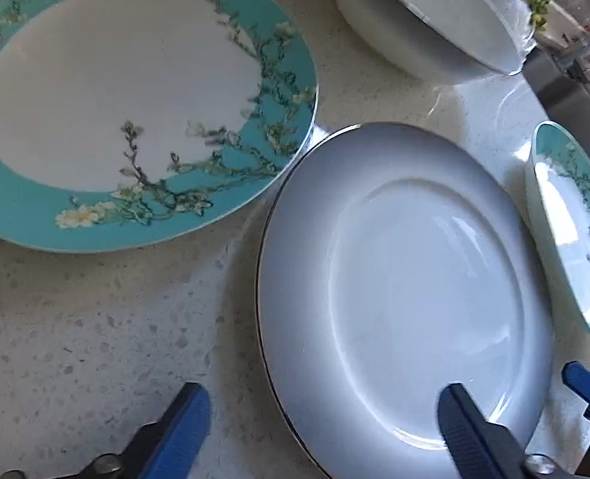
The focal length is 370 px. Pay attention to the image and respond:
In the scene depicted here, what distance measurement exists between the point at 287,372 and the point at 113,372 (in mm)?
61

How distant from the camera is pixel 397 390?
15.0 cm

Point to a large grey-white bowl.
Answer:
[425, 23]

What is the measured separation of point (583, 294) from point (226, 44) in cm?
36.5

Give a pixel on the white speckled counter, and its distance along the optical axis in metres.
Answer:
(36, 340), 0.095 metres

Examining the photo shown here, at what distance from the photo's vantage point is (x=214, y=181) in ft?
0.423

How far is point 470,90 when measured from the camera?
32.6 centimetres

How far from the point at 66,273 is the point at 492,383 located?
0.711 ft

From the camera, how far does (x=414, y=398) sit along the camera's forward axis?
153mm

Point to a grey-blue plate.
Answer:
(401,303)

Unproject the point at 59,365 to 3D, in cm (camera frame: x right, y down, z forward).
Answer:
(-7.6, 3.6, 9.6)

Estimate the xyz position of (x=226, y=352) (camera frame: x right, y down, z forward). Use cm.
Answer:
(-2.4, 3.9, 12.4)

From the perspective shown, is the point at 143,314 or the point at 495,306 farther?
the point at 495,306

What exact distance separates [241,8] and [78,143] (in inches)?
3.95

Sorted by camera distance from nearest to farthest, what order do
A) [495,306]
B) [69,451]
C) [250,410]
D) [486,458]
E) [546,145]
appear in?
[486,458]
[69,451]
[250,410]
[495,306]
[546,145]

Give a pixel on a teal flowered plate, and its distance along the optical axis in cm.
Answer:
(119, 95), 12.8 cm

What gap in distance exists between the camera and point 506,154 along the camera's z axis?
31.0cm

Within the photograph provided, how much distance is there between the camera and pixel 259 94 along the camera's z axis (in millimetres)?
152

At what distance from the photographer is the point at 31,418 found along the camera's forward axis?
0.085 m

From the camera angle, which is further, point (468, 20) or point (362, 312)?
point (468, 20)

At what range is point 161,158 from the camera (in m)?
0.127
